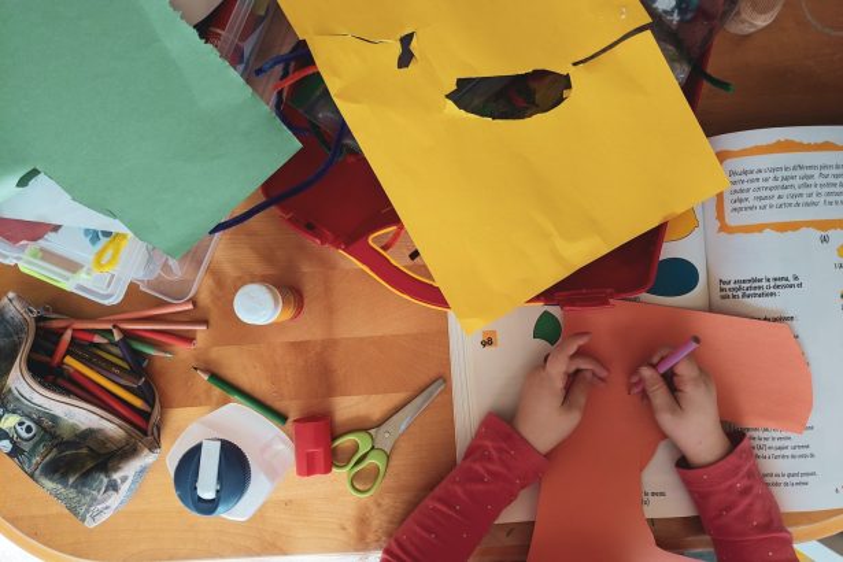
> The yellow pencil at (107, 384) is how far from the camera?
68.1 cm
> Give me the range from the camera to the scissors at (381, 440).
68.6 cm
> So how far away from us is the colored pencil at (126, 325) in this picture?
69.2 cm
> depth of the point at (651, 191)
52.7 cm
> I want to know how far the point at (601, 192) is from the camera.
52.4 cm
